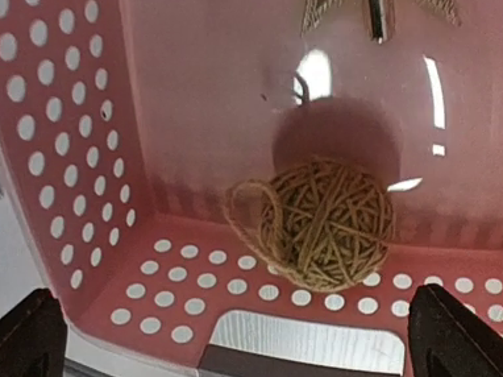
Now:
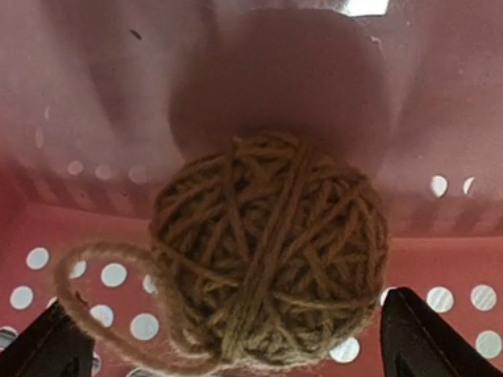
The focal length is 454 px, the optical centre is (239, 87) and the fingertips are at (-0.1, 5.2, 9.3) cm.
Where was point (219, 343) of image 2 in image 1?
[297, 257]
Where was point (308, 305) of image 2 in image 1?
[347, 229]
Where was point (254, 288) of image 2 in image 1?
[320, 219]
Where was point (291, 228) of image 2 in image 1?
[340, 190]
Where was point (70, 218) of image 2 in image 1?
[187, 222]
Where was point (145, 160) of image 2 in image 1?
[252, 176]
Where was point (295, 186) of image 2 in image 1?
[343, 173]
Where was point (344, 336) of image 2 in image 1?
[366, 260]
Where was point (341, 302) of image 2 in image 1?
[364, 232]
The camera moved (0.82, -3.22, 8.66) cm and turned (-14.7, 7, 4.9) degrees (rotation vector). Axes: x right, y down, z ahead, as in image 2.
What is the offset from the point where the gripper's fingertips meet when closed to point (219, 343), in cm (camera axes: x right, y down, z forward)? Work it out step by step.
Same point in image 1: (297, 257)
Lens distortion: large, but it mostly cancels out here
Without the rotation = (297, 257) rotated by (14.7, -7, -4.9) degrees = (248, 130)
Parallax in y = 130 − 343 = -213 px
Pixels from centre = 130 − 87 = 43 px
Depth = (focal length × move down − pixels from centre × move ahead) / parallax = (454 × (-3.22) − 43 × 8.66) / (-213) = (-1461.88 − 372.38) / (-213) = -1834.26 / (-213) = 8.6 cm
Right of the camera ≈ -0.4 cm
Down from the camera ≈ 5.4 cm
From the fingertips = (right, down, depth) − fingertips = (-0.4, 5.4, 8.6) − (-0.1, 5.2, 9.3) = (-0.3, 0.2, -0.7) cm
Between the fingers? yes
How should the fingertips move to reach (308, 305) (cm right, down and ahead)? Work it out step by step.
Same point in image 1: (347, 229)
Lens distortion: large, but it mostly cancels out here
Without the rotation = (347, 229) rotated by (14.7, -7, -4.9) degrees = (292, 100)
Parallax in y = 100 − 305 = -205 px
Pixels from centre = 100 − 87 = 13 px
Depth = (focal length × move down − pixels from centre × move ahead) / parallax = (454 × (-3.22) − 13 × 8.66) / (-205) = (-1461.88 − 112.58) / (-205) = -1574.46 / (-205) = 7.7 cm
Right of the camera ≈ 1.3 cm
Down from the camera ≈ 4.0 cm
From the fingertips = (right, down, depth) − fingertips = (1.3, 4.0, 7.7) − (-0.1, 5.2, 9.3) = (1.4, -1.2, -1.6) cm
Between the fingers? no
